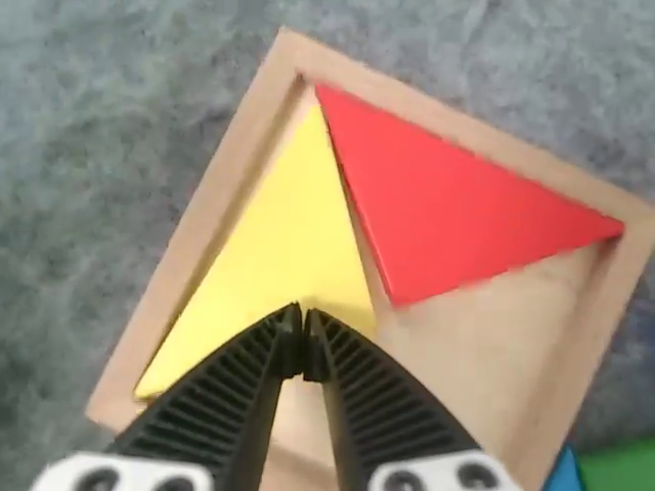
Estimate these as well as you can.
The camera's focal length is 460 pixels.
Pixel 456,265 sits 12.8 cm from the camera.
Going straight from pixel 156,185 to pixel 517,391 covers 12.2 cm.
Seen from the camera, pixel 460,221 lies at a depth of 12.9 cm.
